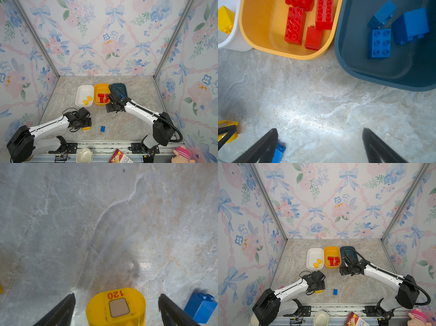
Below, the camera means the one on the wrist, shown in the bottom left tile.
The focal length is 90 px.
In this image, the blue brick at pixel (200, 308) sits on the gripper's right.
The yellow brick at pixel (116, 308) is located 0.7 cm from the end effector's fingertips.
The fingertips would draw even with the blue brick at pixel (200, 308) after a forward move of 1.9 cm.
